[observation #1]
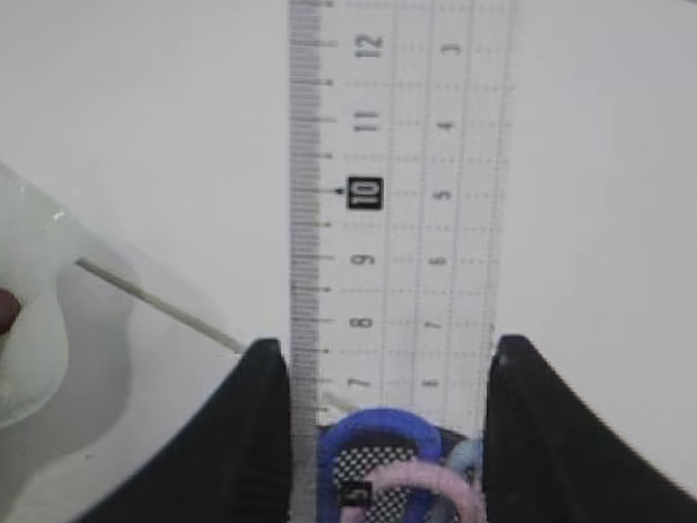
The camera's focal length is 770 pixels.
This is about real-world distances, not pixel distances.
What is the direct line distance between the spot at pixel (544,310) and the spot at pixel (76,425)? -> roughly 205 mm
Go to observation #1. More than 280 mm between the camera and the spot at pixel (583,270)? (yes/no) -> yes
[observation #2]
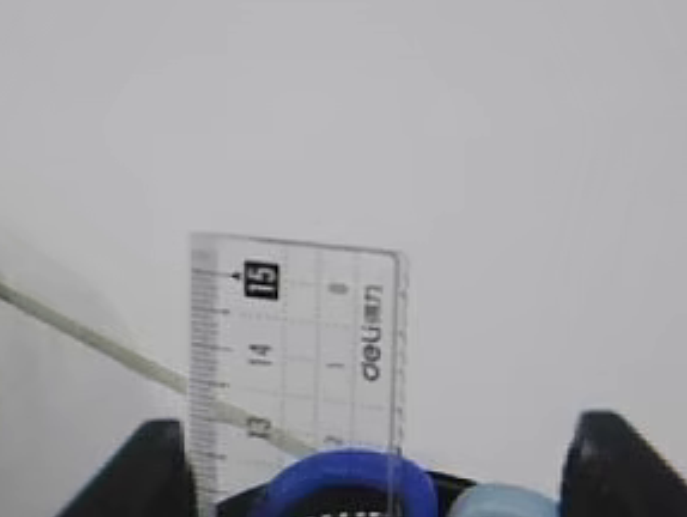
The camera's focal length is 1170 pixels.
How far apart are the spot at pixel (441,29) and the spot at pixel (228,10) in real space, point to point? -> roughly 89 mm
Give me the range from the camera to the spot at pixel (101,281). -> roughly 357 mm
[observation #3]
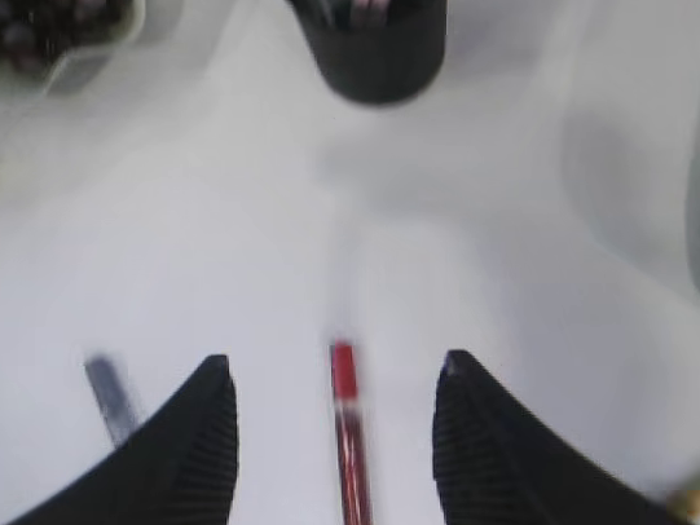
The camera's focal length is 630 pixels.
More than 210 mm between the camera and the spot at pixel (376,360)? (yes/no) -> yes
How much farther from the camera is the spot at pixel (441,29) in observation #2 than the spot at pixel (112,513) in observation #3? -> 413 mm
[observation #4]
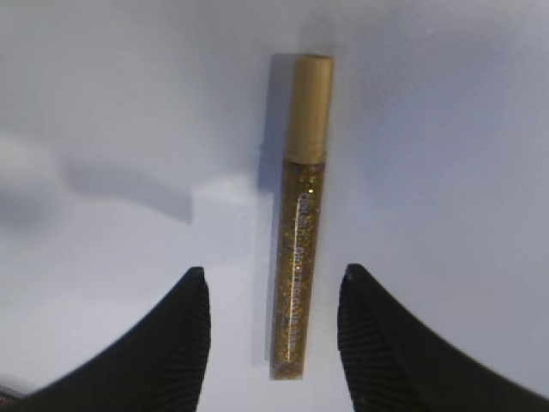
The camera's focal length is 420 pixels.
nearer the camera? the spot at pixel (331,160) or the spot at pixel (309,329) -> the spot at pixel (331,160)
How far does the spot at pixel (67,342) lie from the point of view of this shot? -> roughly 176 mm
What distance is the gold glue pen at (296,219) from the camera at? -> roughly 143 mm
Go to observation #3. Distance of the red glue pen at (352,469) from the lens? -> roughly 344 mm
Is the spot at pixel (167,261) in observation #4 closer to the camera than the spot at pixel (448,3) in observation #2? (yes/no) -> yes
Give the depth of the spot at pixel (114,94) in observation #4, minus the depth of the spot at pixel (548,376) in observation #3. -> -212 mm
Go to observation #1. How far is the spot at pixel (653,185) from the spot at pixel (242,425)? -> roughly 410 mm
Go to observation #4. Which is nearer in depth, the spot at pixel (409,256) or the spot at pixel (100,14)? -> the spot at pixel (100,14)
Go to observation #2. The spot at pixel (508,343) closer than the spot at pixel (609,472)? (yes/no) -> no
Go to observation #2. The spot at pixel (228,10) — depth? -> roughly 485 mm
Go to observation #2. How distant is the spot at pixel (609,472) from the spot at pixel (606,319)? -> roughly 261 mm
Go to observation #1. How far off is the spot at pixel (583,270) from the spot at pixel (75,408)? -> roughly 240 mm
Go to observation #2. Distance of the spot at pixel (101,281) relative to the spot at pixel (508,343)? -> roughly 123 mm
